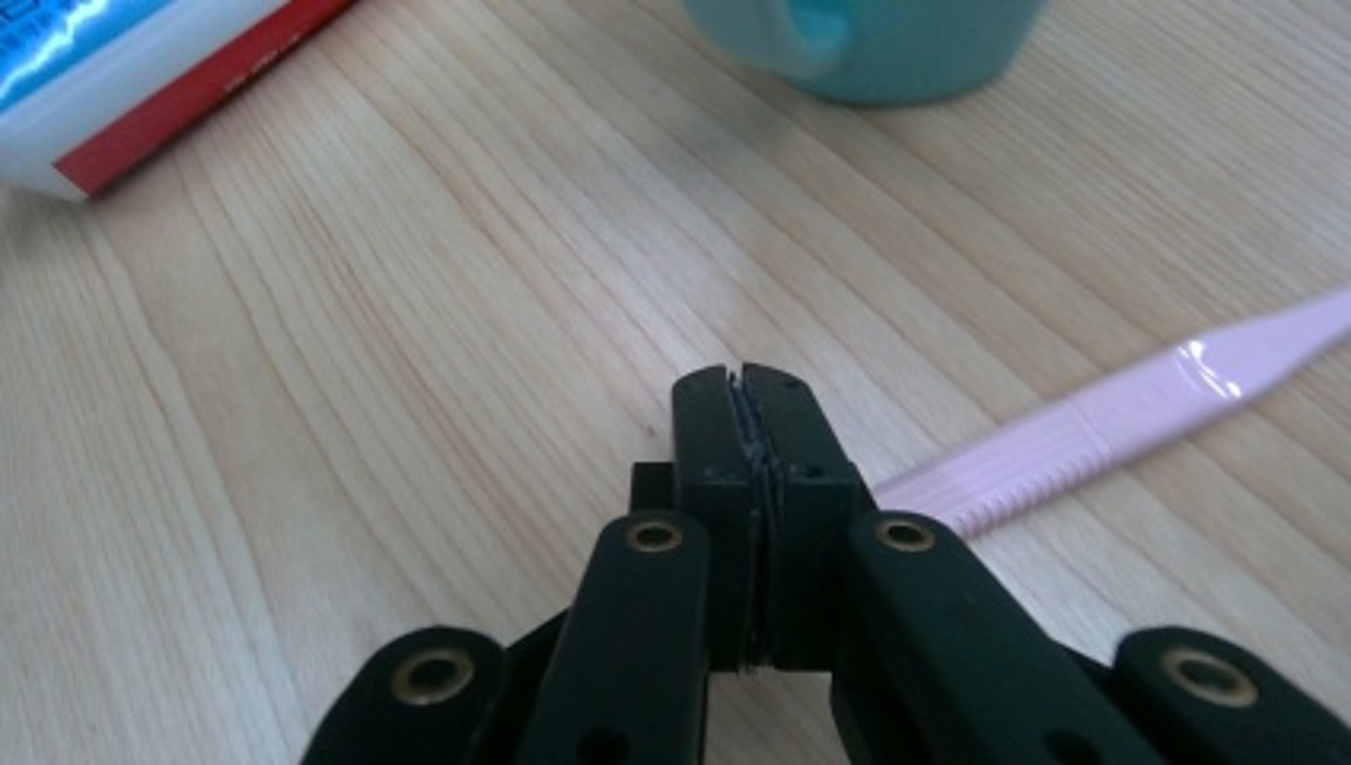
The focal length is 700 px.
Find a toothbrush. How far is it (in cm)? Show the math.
Pixel: (1119, 425)
Endpoints: (1106, 376), (1142, 451)
Size in pixels = √((1142 − 1106)² + (451 − 376)²) = 83 px
Actual size ≈ 1.3 cm
Distance = focal length × actual size / size in pixels = 700 × 1.3 / 83 = 11.0 cm
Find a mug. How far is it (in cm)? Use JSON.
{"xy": [893, 43], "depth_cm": 12.6}
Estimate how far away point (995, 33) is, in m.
0.128
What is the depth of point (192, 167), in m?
0.164
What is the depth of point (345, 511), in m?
0.122
